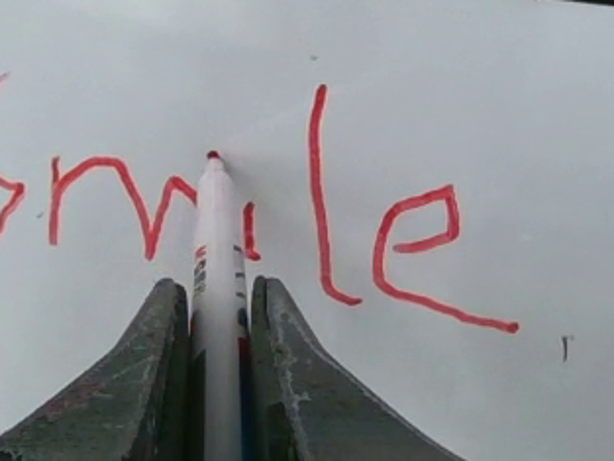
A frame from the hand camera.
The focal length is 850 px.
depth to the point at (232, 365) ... 4.7 inches
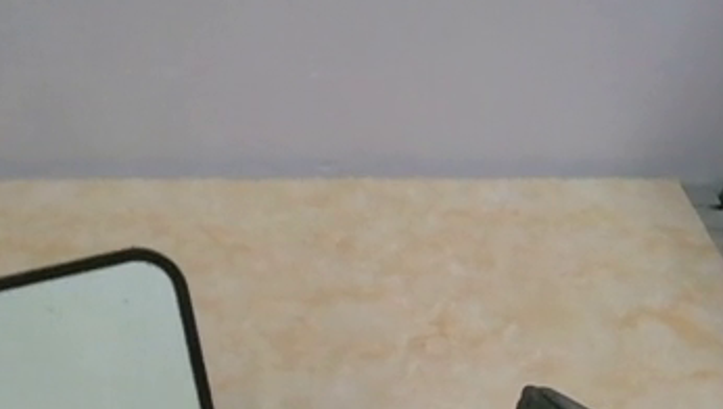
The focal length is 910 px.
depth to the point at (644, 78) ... 28.4 inches
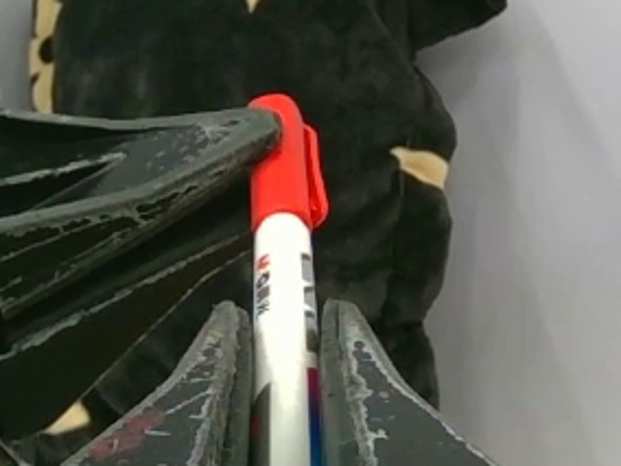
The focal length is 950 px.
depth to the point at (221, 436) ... 3.9 inches
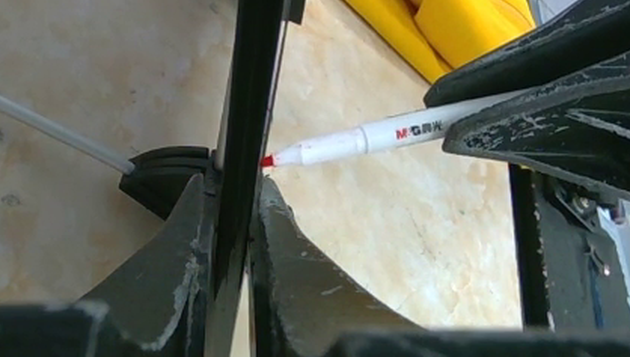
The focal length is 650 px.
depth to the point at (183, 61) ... 11.6 inches
